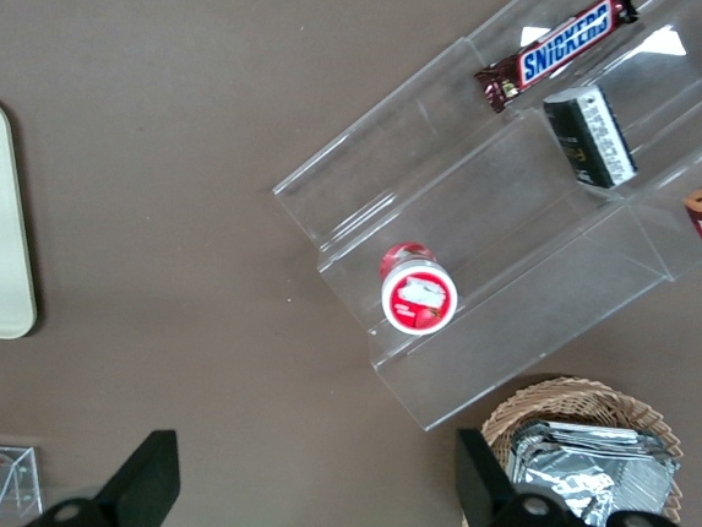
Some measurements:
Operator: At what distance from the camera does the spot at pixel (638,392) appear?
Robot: I'd say 21.8 inches.
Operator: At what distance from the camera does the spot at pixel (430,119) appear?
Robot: I'd say 18.7 inches.
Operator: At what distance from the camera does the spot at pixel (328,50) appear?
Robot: I'd say 18.1 inches.
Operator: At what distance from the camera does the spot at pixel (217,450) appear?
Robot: I'd say 22.9 inches.
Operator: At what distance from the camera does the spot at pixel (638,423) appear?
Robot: I'd say 20.3 inches.
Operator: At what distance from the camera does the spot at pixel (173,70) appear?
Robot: I'd say 18.3 inches.
